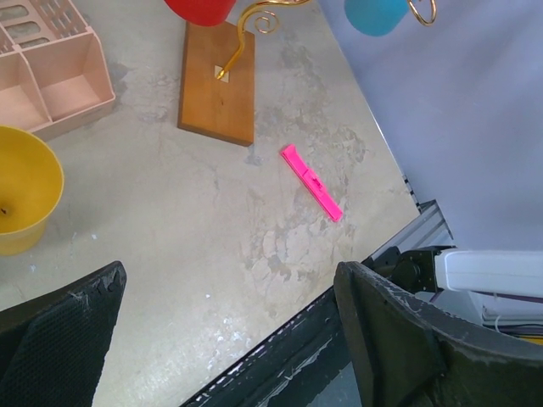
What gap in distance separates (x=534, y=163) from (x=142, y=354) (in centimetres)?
72.0

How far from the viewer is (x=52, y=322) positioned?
0.302ft

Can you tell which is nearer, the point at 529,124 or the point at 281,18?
the point at 529,124

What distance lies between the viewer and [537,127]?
25.52 inches

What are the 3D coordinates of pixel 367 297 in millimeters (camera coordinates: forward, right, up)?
(125, 32, -32)

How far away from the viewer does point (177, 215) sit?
0.496 metres

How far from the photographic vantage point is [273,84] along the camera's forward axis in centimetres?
66.2

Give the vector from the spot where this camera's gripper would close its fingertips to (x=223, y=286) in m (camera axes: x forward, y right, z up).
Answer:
(0.359, -0.054, -0.089)

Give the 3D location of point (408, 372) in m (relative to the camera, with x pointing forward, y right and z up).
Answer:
(0.094, 0.035, -0.043)

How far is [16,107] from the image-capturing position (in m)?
0.392

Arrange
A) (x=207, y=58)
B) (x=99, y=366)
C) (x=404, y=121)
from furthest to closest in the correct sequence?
(x=404, y=121), (x=207, y=58), (x=99, y=366)

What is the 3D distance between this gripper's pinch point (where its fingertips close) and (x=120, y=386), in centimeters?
35.3

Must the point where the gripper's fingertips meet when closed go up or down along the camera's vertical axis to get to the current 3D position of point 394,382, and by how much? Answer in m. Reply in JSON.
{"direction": "down", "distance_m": 0.024}

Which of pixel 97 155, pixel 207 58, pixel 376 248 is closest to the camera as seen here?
pixel 97 155

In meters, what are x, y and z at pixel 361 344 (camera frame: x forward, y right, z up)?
(0.124, 0.030, -0.048)

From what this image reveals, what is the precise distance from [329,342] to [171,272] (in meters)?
0.277

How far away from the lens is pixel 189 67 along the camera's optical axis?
0.546 meters

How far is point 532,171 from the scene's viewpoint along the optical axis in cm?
68.0

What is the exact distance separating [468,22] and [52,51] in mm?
666

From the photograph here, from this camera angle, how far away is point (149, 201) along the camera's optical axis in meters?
0.479

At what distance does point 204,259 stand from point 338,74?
50.5cm

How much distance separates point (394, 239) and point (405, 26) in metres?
0.425

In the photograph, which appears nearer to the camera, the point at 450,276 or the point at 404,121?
the point at 450,276

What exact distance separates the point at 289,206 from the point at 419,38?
436 mm

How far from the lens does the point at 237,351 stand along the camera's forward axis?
494 mm

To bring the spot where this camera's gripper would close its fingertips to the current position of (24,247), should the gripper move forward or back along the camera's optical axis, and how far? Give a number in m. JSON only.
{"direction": "forward", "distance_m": 0.230}

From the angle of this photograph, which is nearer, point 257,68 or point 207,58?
point 207,58
